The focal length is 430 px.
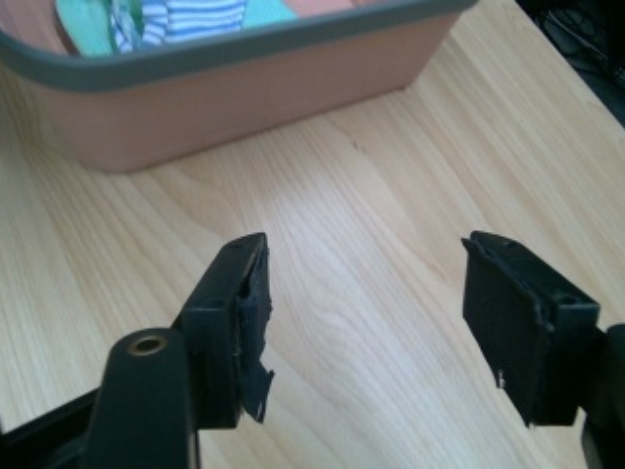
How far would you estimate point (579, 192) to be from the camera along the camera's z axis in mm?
314

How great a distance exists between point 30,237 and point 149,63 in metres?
0.11

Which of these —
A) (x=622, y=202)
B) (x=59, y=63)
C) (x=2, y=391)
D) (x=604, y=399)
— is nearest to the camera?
(x=604, y=399)

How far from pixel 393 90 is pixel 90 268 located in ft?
0.76

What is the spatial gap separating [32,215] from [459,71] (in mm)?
313

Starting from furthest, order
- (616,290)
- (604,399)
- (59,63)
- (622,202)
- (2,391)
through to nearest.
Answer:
(622,202) → (616,290) → (2,391) → (59,63) → (604,399)

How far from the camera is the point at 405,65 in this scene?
280mm

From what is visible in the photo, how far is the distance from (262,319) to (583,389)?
61mm

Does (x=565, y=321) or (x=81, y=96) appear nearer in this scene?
(x=565, y=321)

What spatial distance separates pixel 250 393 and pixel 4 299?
180mm

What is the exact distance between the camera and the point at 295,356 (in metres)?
0.22

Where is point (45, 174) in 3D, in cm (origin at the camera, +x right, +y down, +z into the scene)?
(-14.2, -3.2, 23.2)

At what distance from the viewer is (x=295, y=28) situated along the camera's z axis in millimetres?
194

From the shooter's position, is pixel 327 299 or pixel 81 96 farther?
pixel 327 299

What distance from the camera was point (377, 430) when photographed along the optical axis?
0.21 meters

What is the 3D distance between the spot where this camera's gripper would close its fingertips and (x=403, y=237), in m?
0.16

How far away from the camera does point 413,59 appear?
27.9 cm

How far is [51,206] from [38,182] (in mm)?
16

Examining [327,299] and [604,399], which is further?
[327,299]

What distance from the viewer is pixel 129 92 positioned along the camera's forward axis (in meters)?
0.18

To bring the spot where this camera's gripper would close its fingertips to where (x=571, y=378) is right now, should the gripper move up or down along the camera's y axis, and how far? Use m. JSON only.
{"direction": "down", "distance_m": 0.018}

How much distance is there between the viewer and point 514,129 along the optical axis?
0.33 meters

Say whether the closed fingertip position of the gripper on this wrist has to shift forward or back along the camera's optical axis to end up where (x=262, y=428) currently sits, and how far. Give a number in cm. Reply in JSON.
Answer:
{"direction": "forward", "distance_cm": 9.1}

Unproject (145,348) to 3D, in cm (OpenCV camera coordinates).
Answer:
(-2.6, 1.8, 6.8)

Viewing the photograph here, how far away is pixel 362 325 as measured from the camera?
234mm

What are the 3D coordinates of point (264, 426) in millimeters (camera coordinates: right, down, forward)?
(-22, 92, 203)

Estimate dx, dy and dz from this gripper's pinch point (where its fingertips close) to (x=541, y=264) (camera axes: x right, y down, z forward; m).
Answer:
(0.031, -0.001, -0.032)
